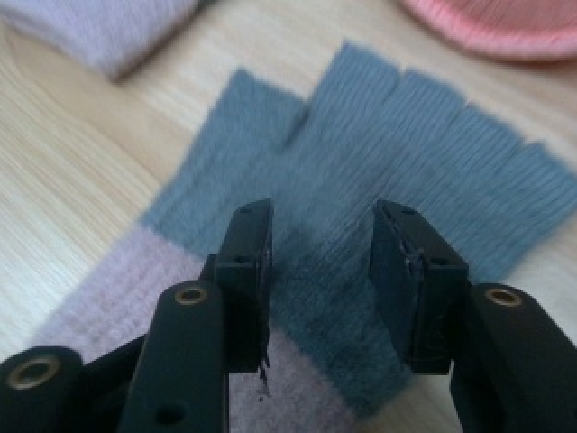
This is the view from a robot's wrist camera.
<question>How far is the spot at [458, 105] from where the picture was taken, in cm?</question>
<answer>It's roughly 14.1 centimeters from the lens.</answer>
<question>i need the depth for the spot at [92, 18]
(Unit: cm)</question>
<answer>About 14.5 centimeters from the camera.</answer>
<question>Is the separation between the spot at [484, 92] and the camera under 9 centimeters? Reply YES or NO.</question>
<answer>NO</answer>
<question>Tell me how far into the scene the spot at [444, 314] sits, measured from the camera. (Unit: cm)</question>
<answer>Maybe 6.7 centimeters.</answer>
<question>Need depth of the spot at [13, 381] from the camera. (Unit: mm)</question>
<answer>Roughly 50 millimeters.</answer>
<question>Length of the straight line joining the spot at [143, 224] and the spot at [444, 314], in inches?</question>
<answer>Best guess: 4.0 inches.</answer>
